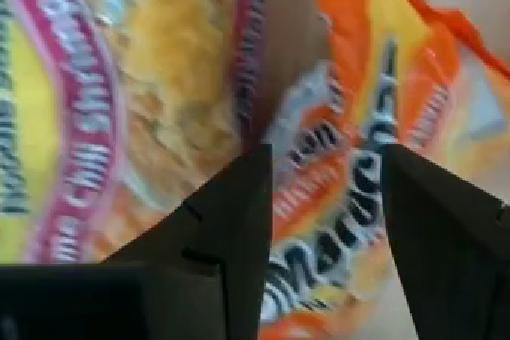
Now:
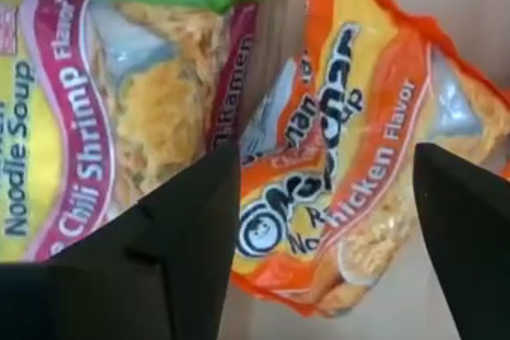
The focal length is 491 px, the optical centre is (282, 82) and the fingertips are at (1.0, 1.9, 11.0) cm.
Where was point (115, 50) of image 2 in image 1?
out of view
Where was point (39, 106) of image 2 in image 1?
[20, 46]
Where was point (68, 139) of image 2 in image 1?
[61, 84]
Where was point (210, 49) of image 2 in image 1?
out of view
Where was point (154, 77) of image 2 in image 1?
out of view
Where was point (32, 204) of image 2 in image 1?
[29, 173]
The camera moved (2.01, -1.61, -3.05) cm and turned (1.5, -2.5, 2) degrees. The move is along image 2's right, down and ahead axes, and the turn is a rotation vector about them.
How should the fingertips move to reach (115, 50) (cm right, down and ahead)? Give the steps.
Match in image 1: out of view, so can't triangulate
Depth ≈ 16.8 cm
Right of the camera = (x - centre x) * depth / focal length = (115 - 282) * 16.8 / 491 = -5.7 cm
Down from the camera = (y - centre y) * depth / focal length = (50 - 82) * 16.8 / 491 = -1.1 cm
From the fingertips = (right, down, depth) - fingertips = (-5.7, -1.1, 16.8) - (1.0, 1.9, 11.0) = (-6.7, -3.0, 5.8) cm
Between the fingers? no
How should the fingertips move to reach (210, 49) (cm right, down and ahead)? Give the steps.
Match in image 1: out of view, so can't triangulate
Depth ≈ 18.0 cm
Right of the camera = (x - centre x) * depth / focal length = (210 - 282) * 18.0 / 491 = -2.6 cm
Down from the camera = (y - centre y) * depth / focal length = (49 - 82) * 18.0 / 491 = -1.2 cm
From the fingertips = (right, down, depth) - fingertips = (-2.6, -1.2, 18.0) - (1.0, 1.9, 11.0) = (-3.6, -3.1, 7.0) cm
Between the fingers? no
